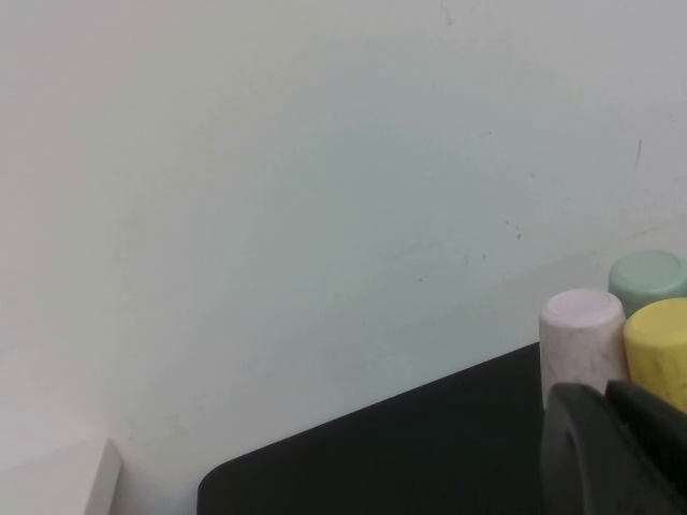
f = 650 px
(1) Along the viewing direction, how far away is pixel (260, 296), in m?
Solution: 0.713 meters
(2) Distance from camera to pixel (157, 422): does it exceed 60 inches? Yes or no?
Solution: No
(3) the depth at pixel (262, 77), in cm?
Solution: 63.7 centimeters
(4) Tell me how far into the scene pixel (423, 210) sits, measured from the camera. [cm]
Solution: 71.5 centimeters
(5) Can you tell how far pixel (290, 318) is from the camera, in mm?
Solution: 728 millimeters
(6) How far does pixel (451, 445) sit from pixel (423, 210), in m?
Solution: 0.250 meters
